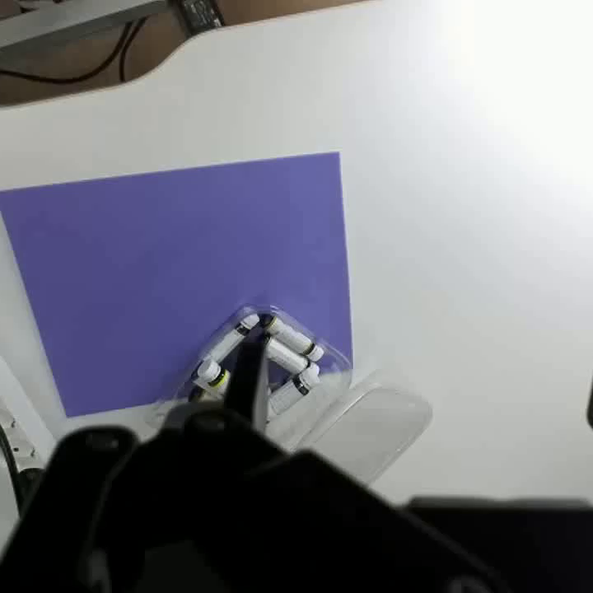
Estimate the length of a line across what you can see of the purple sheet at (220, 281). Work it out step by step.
Real span ≈ 32.3 cm
Edge pixels: (31, 304), (346, 266)
Span in pixels = sqrt((346 - 31)^2 + (304 - 266)^2) = 317 px
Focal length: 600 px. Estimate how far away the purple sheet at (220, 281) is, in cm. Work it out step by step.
Distance from the camera = focal length * real span / span in pixels = 600 * 32.3 / 317 = 61.1 cm
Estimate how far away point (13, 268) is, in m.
0.59
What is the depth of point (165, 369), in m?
0.67
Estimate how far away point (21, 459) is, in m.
0.65
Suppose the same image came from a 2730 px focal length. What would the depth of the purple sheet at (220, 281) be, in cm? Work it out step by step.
Distance from the camera = focal length * real span / span in pixels = 2730 * 32.3 / 317 = 278.2 cm
